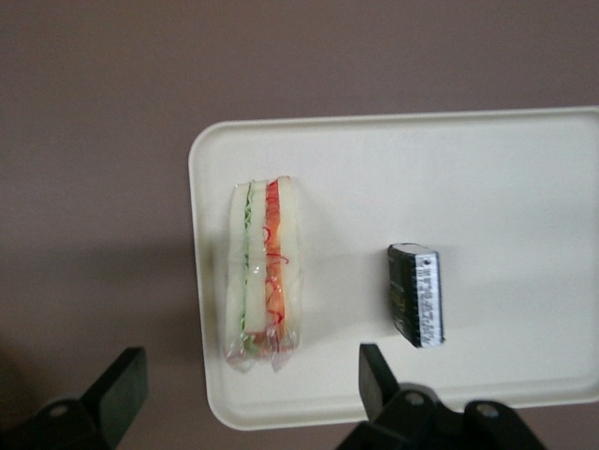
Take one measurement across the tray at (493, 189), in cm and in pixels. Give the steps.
Real span ≈ 23.8 cm
Opposite edges: (392, 115), (404, 380)
Apparent span = √((404 - 392)² + (380 - 115)²) = 265 px
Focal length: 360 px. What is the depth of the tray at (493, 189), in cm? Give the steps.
Depth = focal length × real span / apparent span = 360 × 23.8 / 265 = 32.3 cm
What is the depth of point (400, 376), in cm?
33.2
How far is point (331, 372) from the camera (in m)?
0.33
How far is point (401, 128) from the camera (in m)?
0.31
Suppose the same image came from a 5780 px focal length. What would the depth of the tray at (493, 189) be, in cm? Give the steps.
Depth = focal length × real span / apparent span = 5780 × 23.8 / 265 = 519.1 cm
